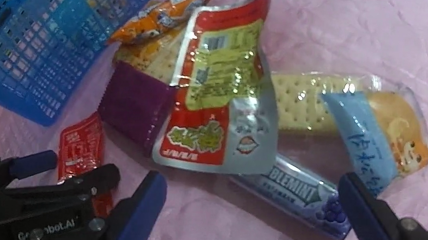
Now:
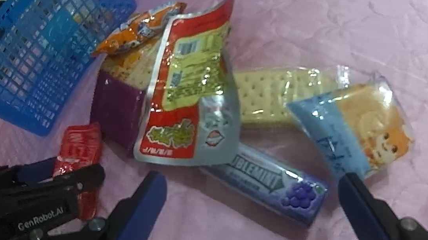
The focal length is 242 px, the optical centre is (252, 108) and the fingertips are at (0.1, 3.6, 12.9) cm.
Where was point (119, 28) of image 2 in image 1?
[138, 15]
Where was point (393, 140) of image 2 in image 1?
[418, 150]
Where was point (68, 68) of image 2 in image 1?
[77, 54]
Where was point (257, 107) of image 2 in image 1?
[292, 113]
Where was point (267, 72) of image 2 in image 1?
[302, 76]
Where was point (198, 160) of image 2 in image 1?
[228, 168]
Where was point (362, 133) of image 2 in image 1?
[392, 137]
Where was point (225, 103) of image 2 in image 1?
[259, 107]
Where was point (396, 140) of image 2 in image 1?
[420, 150]
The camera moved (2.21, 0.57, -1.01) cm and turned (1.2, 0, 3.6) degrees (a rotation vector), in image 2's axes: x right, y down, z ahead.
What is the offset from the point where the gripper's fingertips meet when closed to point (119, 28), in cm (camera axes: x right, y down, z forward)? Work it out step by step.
Same point in image 1: (138, 15)
Lens distortion: too large to triangulate
Depth ≈ 20.7 cm
Right of the camera ≈ -13.3 cm
Down from the camera ≈ -8.1 cm
Offset = (right, down, depth) − fingertips = (-13.3, -8.1, 20.7) − (0.1, 3.6, 12.9) = (-13.4, -11.7, 7.8) cm
Would the fingertips close on that exact spot? no
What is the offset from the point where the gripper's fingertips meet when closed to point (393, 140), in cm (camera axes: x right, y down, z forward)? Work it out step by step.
Same point in image 1: (418, 150)
Lens distortion: too large to triangulate
Depth ≈ 12.9 cm
Right of the camera ≈ 8.7 cm
Down from the camera ≈ 2.0 cm
Offset = (right, down, depth) − fingertips = (8.7, 2.0, 12.9) − (0.1, 3.6, 12.9) = (8.6, -1.6, 0.0) cm
Would the fingertips close on that exact spot? no
